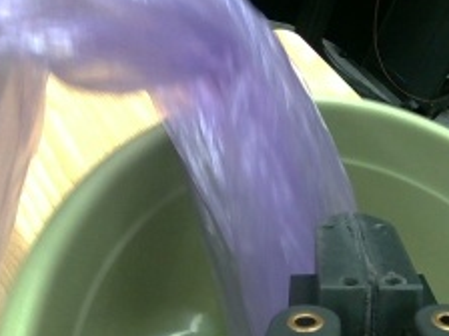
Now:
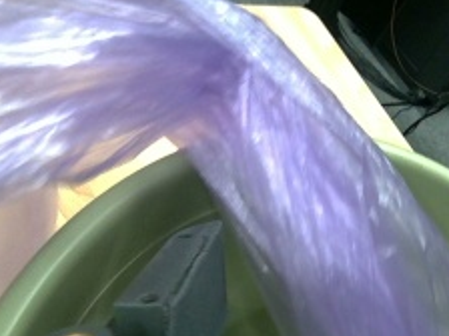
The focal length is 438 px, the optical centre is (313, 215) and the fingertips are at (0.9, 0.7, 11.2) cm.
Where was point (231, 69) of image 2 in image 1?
[233, 60]
